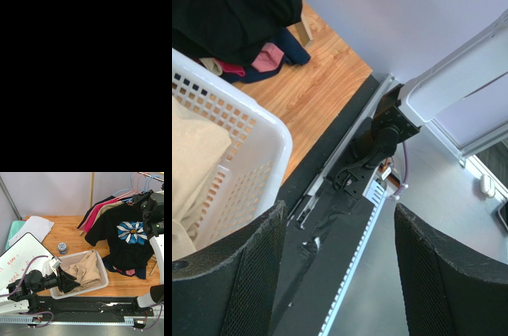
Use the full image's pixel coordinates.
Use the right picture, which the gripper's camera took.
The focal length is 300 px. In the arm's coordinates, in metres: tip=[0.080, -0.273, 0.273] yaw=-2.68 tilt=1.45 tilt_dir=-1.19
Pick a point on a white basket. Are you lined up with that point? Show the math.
White basket: pixel (249, 134)
Going straight down, the gripper lands at: (207, 289)
Gap right in the image ≈ -0.006 m, after correcting for the viewing angle (in raw pixels, the point is right of the landing spot)
Gap up in the image ≈ 0.172 m
Image right, in the arm's axes = (cos(yaw), sin(yaw)) = (cos(-2.68), sin(-2.68)) = (-0.895, -0.445)
Image up, in the arm's axes = (-sin(yaw), cos(yaw)) = (0.445, -0.895)
Move = gap right * image right + gap up * image up = -0.006 * (-0.895, -0.445) + 0.172 * (0.445, -0.895) = (0.082, -0.151) m
Goal = tip + move = (0.080, -0.273) + (0.082, -0.151) = (0.162, -0.424) m
Length of the move = sqrt(0.082^2 + (-0.151)^2) = 0.172 m
Lined up (within 0.02 m)? 0.172 >= 0.02, so no
